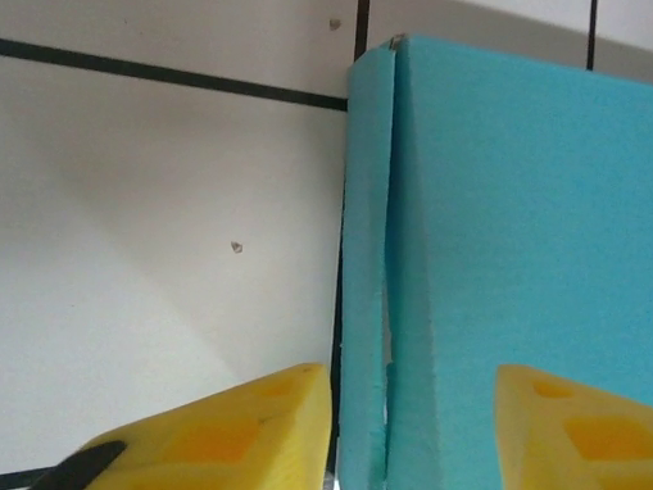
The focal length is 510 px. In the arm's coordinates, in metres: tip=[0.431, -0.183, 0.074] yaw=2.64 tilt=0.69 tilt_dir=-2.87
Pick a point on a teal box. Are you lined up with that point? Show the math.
Teal box: at (585, 264)
Spot straight below the gripper: (298, 318)
Error right in the picture ≈ 0.072 m
Error up in the picture ≈ 0.016 m
Picture right, in the arm's axes = (cos(yaw), sin(yaw)) = (cos(2.64), sin(2.64)) = (-0.877, 0.481)
Picture up, in the arm's axes = (-sin(yaw), cos(yaw)) = (-0.481, -0.877)
Move = error right × picture right + error up × picture up = 0.072 × (-0.877, 0.481) + 0.016 × (-0.481, -0.877) = (-0.071, 0.021) m
New position = tip + move = (0.431, -0.183) + (-0.071, 0.021) = (0.360, -0.162) m
Length of the move = √((-0.071)² + 0.021²) = 0.074 m
Lined up (within 0.02 m)? 0.074 ≥ 0.02, so no
